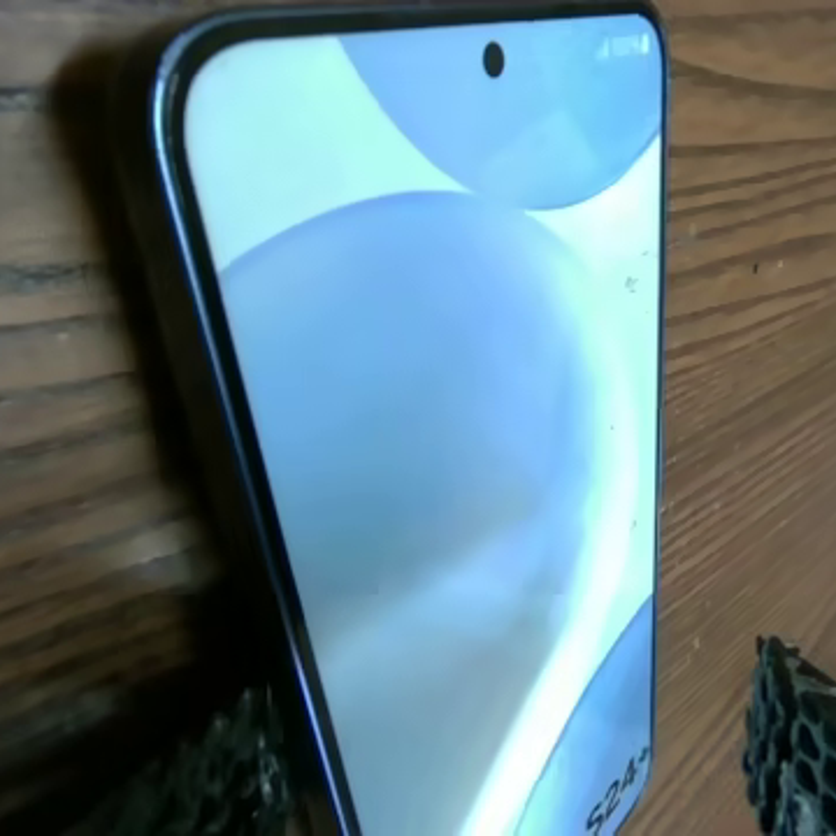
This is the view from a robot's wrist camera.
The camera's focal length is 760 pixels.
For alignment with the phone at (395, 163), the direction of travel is left.
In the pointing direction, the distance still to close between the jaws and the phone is 9 millimeters.
